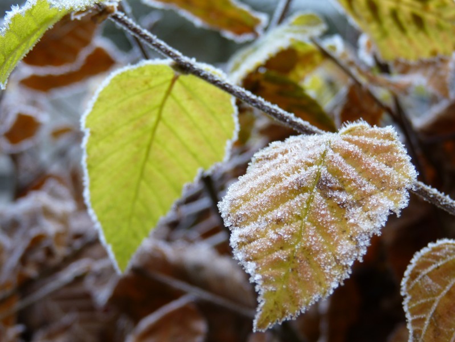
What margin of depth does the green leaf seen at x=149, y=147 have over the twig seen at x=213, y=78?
Looks like 2.5 centimeters.
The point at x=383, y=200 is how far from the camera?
About 13.0 centimeters.
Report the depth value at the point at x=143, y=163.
It's 17.7 centimeters away.
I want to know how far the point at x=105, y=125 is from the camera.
That's 16.7 centimeters.
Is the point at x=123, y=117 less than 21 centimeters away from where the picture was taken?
yes
